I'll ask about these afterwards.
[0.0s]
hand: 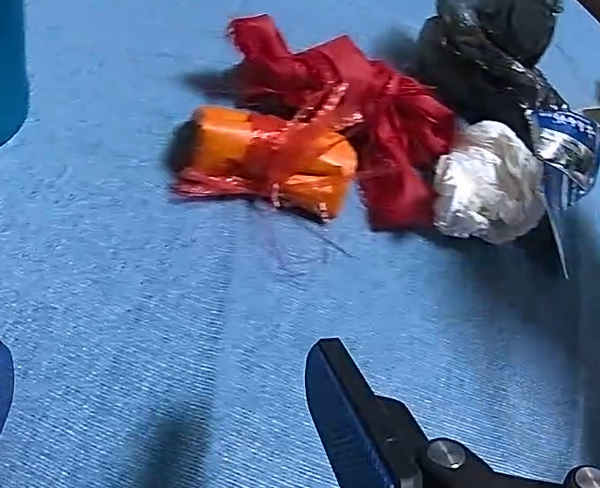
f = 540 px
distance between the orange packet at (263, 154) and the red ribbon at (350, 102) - 57 millimetres
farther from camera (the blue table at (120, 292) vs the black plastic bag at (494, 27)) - The black plastic bag
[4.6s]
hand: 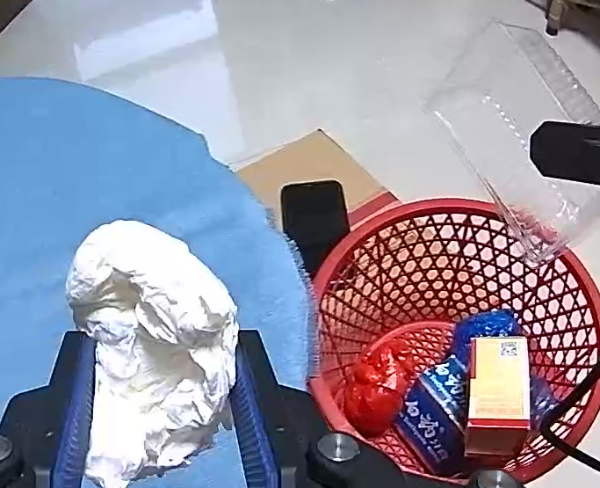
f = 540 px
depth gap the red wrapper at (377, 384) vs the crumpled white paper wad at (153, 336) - 311 millimetres
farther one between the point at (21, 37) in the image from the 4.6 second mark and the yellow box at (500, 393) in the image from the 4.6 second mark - The point at (21, 37) in the image from the 4.6 second mark
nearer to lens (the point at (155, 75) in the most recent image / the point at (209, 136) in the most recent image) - The point at (209, 136) in the most recent image
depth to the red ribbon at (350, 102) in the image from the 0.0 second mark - 246 millimetres
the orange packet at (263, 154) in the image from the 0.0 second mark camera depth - 217 millimetres
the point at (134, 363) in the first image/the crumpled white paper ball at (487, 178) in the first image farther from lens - The crumpled white paper ball at (487, 178) in the first image
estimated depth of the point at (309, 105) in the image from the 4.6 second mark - 1443 millimetres
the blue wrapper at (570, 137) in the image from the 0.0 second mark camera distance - 263 millimetres
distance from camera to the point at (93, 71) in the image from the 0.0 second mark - 247 millimetres
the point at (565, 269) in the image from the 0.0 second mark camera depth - 292 millimetres
